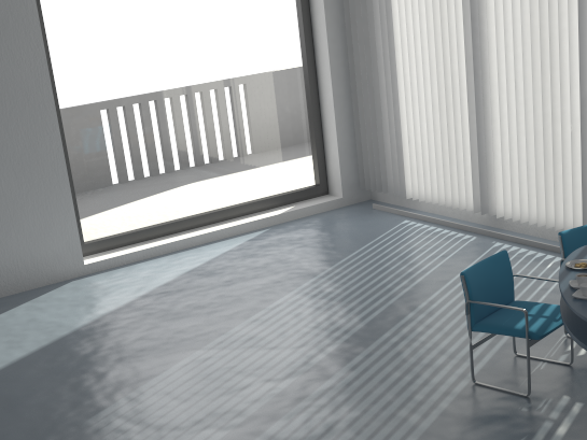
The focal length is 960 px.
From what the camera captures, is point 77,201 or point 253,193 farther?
point 253,193

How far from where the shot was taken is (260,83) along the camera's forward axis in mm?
10088

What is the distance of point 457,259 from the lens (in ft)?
27.0

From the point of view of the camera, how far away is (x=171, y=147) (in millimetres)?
9661

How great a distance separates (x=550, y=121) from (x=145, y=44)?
3902 millimetres

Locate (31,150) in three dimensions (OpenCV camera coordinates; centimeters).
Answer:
(-235, -63, 857)

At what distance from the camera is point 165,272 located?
880cm

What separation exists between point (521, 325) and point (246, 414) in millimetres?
1713

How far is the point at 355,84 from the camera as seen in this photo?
10.2m

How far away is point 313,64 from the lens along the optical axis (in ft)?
33.9

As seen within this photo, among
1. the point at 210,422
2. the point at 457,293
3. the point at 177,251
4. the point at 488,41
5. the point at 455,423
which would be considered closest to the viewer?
the point at 455,423

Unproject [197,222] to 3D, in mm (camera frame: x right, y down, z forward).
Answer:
(-991, 24, 9856)

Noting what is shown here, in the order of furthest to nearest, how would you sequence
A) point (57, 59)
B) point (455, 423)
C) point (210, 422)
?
1. point (57, 59)
2. point (210, 422)
3. point (455, 423)

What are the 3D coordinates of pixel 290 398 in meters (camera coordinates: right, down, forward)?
(-0.02, 1.11, 5.87)

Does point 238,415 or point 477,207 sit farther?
point 477,207

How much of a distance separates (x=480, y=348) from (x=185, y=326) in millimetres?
2312

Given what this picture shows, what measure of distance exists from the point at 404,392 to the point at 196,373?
1.47 meters

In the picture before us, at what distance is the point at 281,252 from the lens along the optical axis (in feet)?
29.7

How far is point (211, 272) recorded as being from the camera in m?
8.65

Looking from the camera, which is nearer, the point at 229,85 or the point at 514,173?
the point at 514,173

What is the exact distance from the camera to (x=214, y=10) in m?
9.69

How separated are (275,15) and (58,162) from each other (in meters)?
2.86

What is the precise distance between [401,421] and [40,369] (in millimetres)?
2802
